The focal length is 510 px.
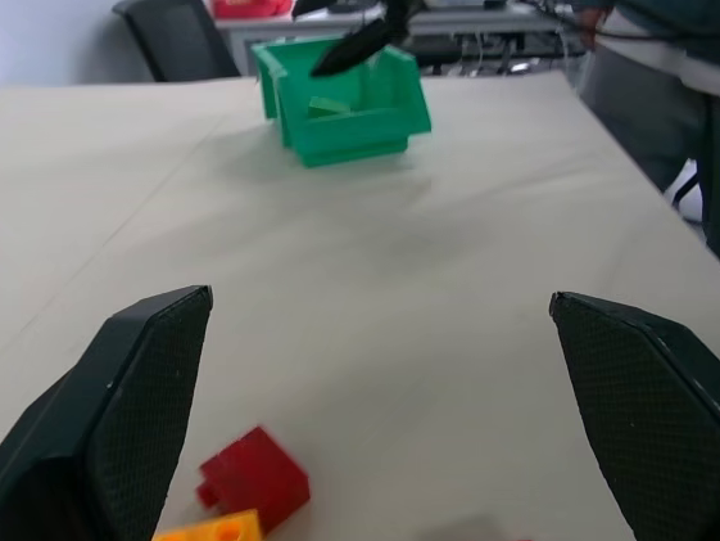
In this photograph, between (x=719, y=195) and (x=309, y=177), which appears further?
(x=719, y=195)

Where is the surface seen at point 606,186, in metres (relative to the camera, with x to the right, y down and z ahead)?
(0.195, -0.066, 0.403)

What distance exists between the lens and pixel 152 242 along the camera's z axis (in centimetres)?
35.9

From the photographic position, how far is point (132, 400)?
6.4 cm

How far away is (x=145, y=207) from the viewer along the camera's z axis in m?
0.410

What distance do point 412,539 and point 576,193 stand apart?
310mm

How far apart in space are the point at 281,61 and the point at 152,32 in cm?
57.6

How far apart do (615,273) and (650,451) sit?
0.837 ft

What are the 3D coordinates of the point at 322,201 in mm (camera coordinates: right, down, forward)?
(-30, -55, 402)

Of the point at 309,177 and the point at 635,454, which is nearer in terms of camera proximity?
the point at 635,454

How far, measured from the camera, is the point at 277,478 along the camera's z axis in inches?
6.90

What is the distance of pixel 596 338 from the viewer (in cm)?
8.7

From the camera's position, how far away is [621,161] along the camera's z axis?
17.53 inches

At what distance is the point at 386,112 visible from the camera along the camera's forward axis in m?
0.443

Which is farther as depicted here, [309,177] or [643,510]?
[309,177]

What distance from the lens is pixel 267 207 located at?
0.396m

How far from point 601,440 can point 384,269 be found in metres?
0.231
